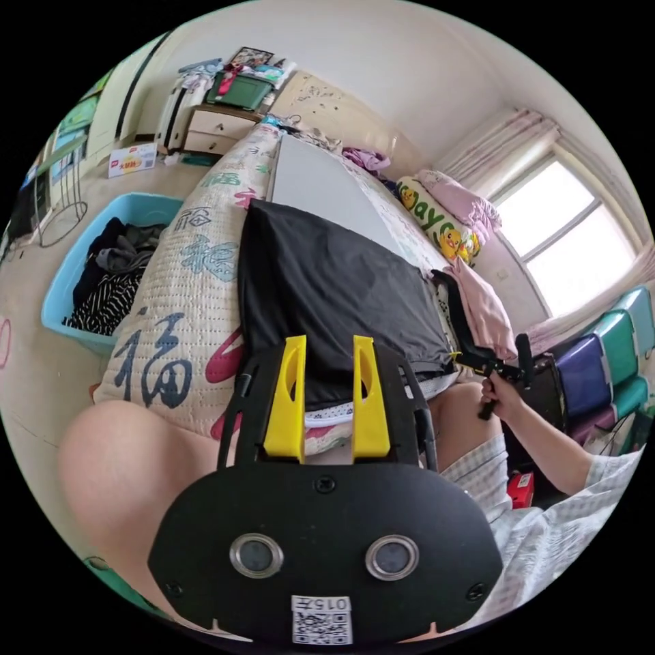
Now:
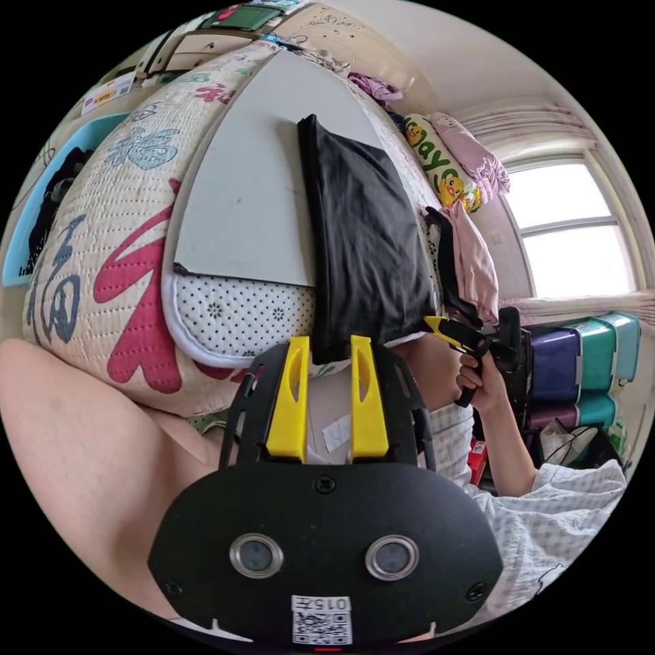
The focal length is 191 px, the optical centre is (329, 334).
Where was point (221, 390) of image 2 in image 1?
hidden
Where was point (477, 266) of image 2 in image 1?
[486, 312]
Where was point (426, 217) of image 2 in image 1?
[432, 280]
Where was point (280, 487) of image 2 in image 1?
on the gripper
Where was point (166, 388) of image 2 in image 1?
hidden
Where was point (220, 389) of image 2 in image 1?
hidden
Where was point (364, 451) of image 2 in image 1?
on the gripper
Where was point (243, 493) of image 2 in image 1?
on the gripper
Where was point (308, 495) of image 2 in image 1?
on the gripper
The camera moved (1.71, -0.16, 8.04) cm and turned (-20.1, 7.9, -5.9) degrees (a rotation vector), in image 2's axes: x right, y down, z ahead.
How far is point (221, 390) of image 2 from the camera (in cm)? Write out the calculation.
Match in image 1: hidden, so can't triangulate
Estimated depth ≈ 15.1 cm
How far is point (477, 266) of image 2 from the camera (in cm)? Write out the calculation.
Match in image 1: (486, 312)
Lens distortion: too large to triangulate
Estimated depth ≈ 48.4 cm
